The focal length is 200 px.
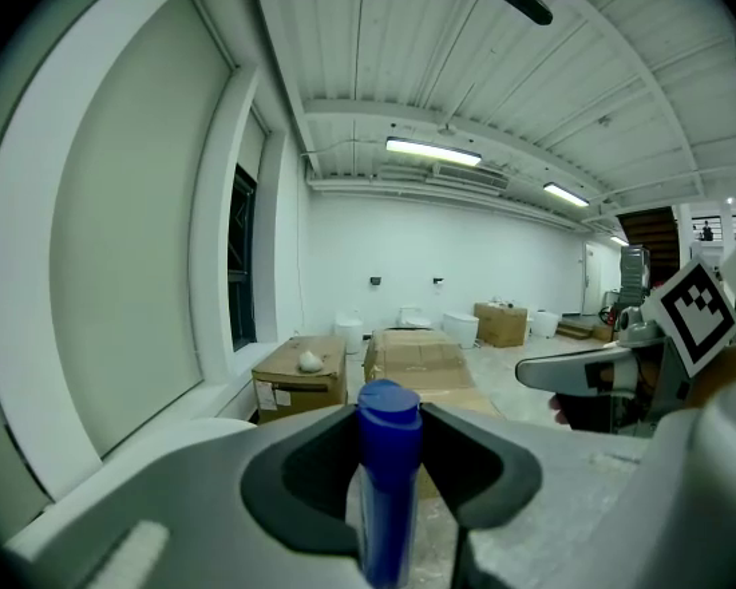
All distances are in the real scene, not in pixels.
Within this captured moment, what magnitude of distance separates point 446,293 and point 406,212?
62.64 inches

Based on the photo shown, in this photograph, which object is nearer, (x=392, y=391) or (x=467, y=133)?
(x=392, y=391)

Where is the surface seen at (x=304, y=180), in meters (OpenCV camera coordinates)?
(-0.917, -1.637, 2.695)

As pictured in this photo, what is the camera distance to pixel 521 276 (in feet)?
11.693

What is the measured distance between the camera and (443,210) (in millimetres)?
3391

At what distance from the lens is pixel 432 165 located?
279.4cm

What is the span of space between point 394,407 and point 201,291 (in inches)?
51.38

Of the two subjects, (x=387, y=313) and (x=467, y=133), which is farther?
(x=387, y=313)

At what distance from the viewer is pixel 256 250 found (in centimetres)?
180.6

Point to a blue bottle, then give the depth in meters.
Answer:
(390, 483), 0.077 meters

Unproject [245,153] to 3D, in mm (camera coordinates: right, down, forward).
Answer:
(-1072, -1236, 1474)

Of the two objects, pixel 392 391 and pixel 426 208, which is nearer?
pixel 392 391

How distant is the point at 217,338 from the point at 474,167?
3.624 meters

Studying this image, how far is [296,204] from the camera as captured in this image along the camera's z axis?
7.931 ft

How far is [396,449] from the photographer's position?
0.076 meters

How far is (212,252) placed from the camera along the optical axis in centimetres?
98.9

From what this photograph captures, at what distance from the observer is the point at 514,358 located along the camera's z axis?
2.407 metres

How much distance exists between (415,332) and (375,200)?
2.721 metres
